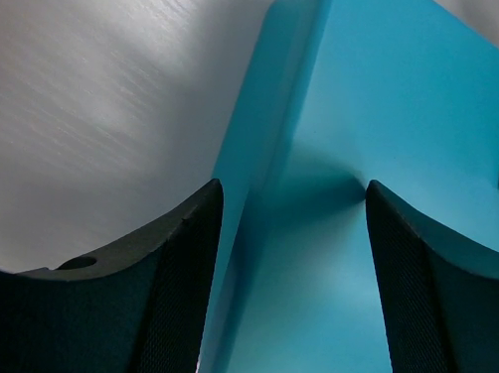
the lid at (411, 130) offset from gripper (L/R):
right: 48 millimetres
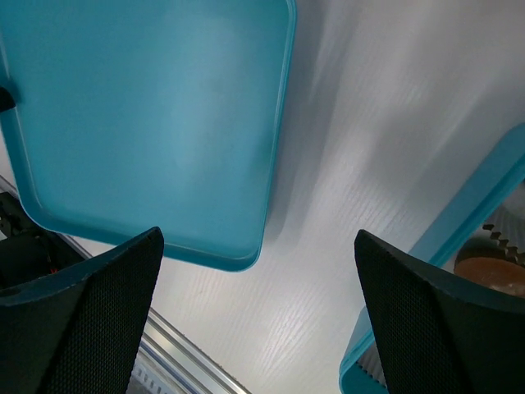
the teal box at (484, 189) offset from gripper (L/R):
right: 99 millimetres
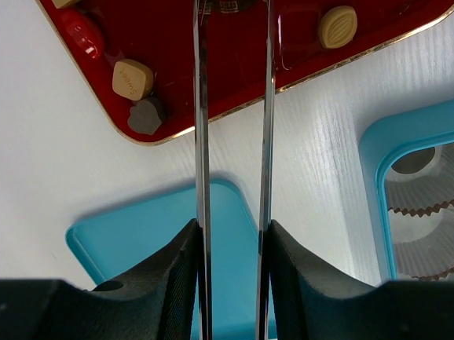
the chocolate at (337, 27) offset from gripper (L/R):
right: 61 millimetres
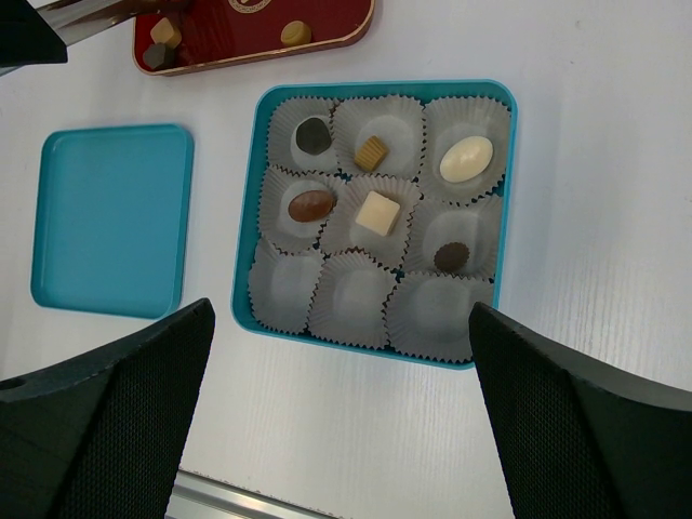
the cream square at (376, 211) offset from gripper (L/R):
right: 24 millimetres
